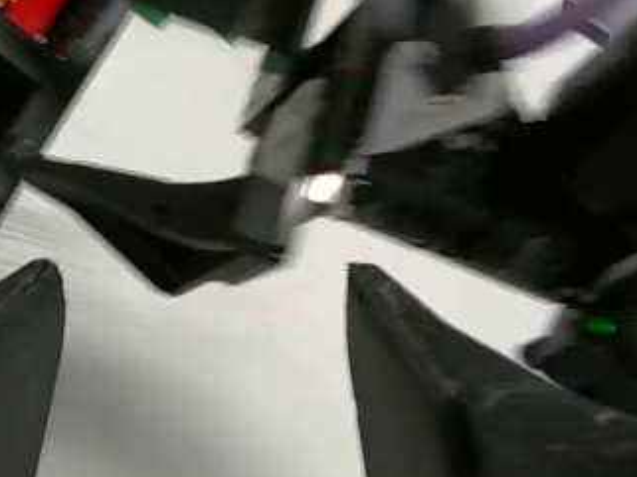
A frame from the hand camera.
Out of the spot at (357, 238) and the spot at (418, 131), which one is the farther away?
Answer:
The spot at (357, 238).
Quick one: depth of the spot at (173, 10) (inches)?
Answer:
11.9 inches.
What's the camera depth reading for the spot at (558, 343) (inches)?
Answer:
11.4 inches.
I want to know how far the spot at (173, 10) is from the spot at (137, 52). Measure in inches.
Answer:
9.1 inches.
Depth-wise, which is further back, the spot at (505, 349) or the spot at (137, 52)?
Answer:
The spot at (505, 349).
Can you tell how far the spot at (626, 189) is from the camera (inches)?
Answer:
9.5 inches.
